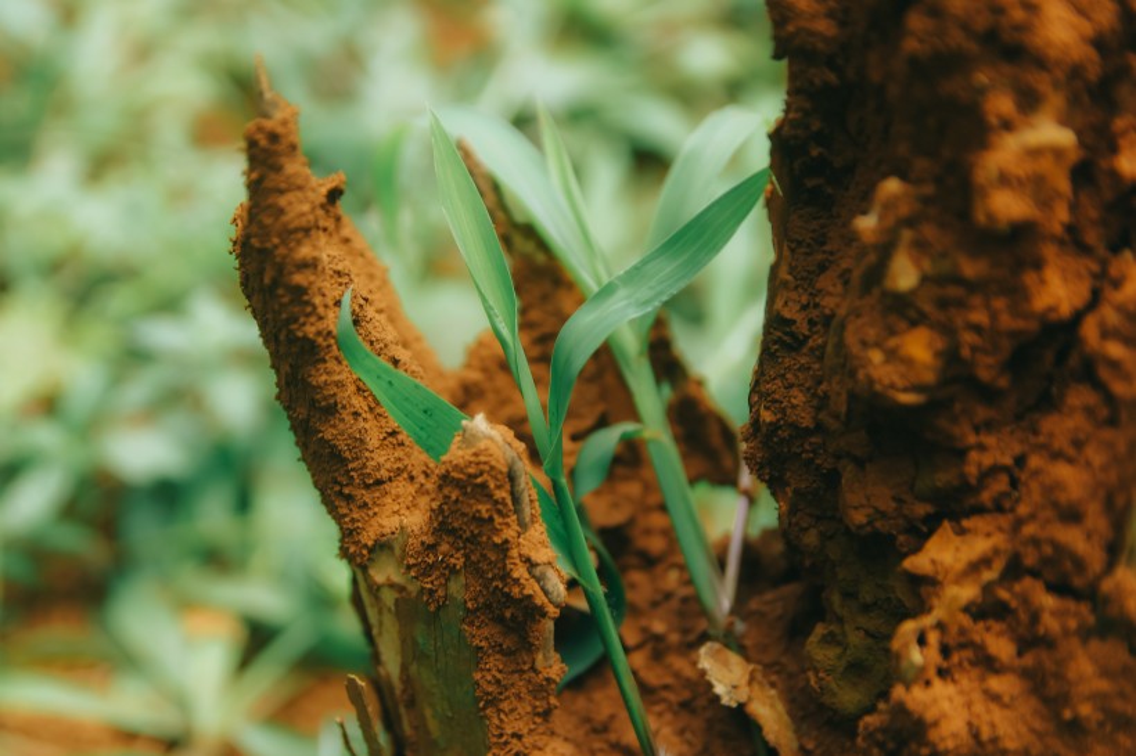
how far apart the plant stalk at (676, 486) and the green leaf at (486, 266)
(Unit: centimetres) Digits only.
9.4
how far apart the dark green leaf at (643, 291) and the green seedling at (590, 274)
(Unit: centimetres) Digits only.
5.5
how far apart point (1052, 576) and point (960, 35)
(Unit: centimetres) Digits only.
12.5
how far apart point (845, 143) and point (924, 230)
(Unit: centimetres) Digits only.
4.3
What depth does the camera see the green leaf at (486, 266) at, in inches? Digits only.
15.0
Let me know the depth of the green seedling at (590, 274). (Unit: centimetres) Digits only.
44.4
